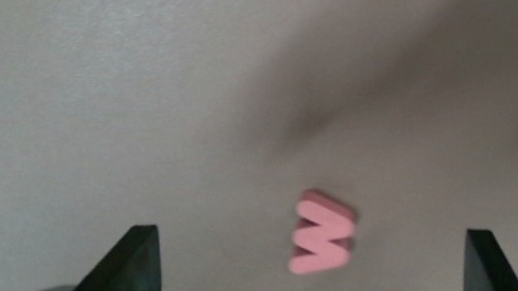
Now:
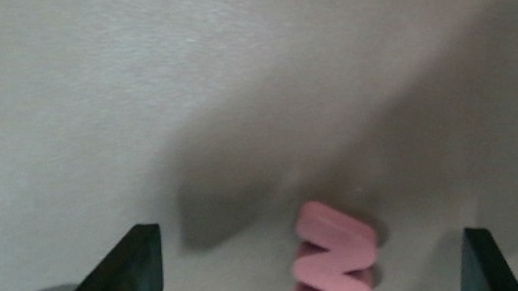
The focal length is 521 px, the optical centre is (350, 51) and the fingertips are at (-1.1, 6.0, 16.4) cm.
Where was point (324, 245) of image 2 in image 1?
[317, 221]
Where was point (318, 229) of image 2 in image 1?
[312, 211]
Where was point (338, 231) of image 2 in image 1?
[328, 212]
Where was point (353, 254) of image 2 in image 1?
[337, 227]
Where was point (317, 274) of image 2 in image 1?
[310, 241]
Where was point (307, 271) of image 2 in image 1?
[303, 239]
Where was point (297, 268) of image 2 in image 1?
[295, 237]
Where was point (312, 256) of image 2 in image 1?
[307, 229]
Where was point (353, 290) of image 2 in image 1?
[337, 253]
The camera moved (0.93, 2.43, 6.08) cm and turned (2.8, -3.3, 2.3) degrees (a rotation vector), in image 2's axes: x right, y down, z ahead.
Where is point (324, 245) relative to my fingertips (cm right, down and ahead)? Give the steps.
Same point in image 1: (317, 221)
Lens distortion: small
Corrected for the turn = (317, 221) rotated by (-2.8, 3.3, -2.3) degrees = (354, 250)
Disparity in x = 354 - 324 = 30 px
Pixels from centre = 354 - 350 = 4 px
Depth = (focal length * move right - pixels from centre * move ahead) / disparity = (521 * 0.93 - 4 * 6.08) / 30 = (484.53 - 24.32) / 30 = 460.21 / 30 = 15.3 cm
Right of the camera = (x - centre x) * depth / focal length = (324 - 350) * 15.3 / 521 = -0.8 cm
Down from the camera = (y - centre y) * depth / focal length = (245 - 51) * 15.3 / 521 = 5.7 cm
Offset = (right, down, depth) - fingertips = (-0.8, 5.7, 15.3) - (-1.1, 6.0, 16.4) = (0.3, -0.3, -1.1) cm
Between the fingers? yes
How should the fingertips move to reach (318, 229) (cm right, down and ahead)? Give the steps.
Same point in image 1: (312, 211)
Lens distortion: small
Corrected for the turn = (312, 211) rotated by (-2.8, 3.3, -2.3) degrees = (349, 240)
Disparity in x = 349 - 318 = 31 px
Pixels from centre = 349 - 350 = -1 px
Depth = (focal length * move right - pixels from centre * move ahead) / disparity = (521 * 0.93 - (-1) * 6.08) / 31 = (484.53 - (-6.08)) / 31 = 490.61 / 31 = 15.8 cm
Right of the camera = (x - centre x) * depth / focal length = (318 - 350) * 15.8 / 521 = -1.0 cm
Down from the camera = (y - centre y) * depth / focal length = (229 - 51) * 15.8 / 521 = 5.4 cm
Offset = (right, down, depth) - fingertips = (-1.0, 5.4, 15.8) - (-1.1, 6.0, 16.4) = (0.1, -0.6, -0.6) cm
Between the fingers? yes
